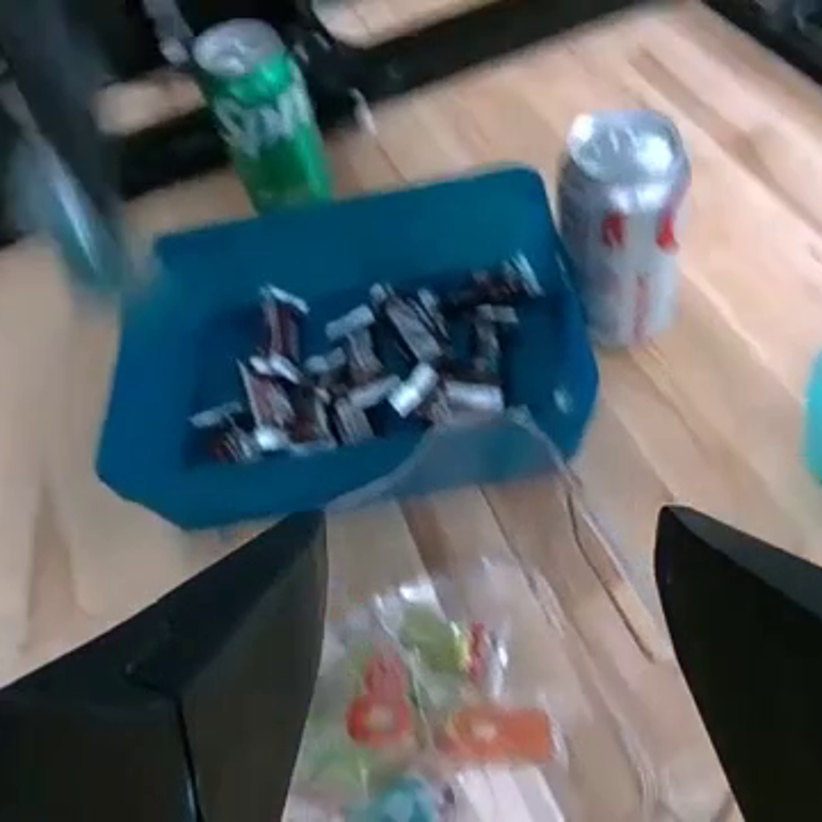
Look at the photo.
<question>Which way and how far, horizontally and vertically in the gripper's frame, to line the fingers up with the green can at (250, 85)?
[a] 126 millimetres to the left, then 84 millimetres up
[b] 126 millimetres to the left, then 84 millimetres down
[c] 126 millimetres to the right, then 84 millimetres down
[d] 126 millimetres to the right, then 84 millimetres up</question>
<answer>[a]</answer>
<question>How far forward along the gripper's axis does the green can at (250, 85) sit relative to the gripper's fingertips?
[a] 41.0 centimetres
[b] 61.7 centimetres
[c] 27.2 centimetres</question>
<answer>[a]</answer>
